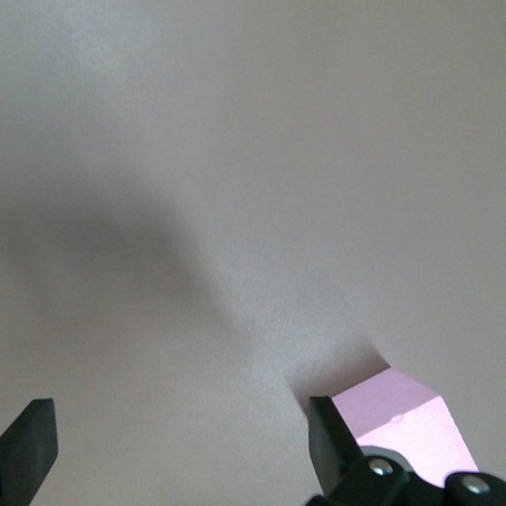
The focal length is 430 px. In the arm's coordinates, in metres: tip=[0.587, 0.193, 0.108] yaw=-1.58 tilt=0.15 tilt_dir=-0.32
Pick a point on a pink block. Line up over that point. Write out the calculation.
Pink block: pixel (390, 412)
Spot straight below the gripper: (184, 345)
Offset right in the picture: about 0.113 m
Offset up in the picture: about -0.030 m
Picture right, in the arm's axes = (cos(yaw), sin(yaw)) = (cos(-1.58), sin(-1.58)) = (-0.009, -1.000)
Picture up, in the arm's axes = (-sin(yaw), cos(yaw)) = (1.000, -0.009)
Move = offset right * picture right + offset up * picture up = 0.113 * (-0.009, -1.000) + (-0.030) * (1.000, -0.009) = (-0.031, -0.113) m
Goal = tip + move = (0.587, 0.193) + (-0.031, -0.113) = (0.556, 0.080) m
Length of the move = sqrt((-0.031)^2 + (-0.113)^2) = 0.117 m
Lined up already (within 0.02 m)? 0.117 >= 0.02, so no
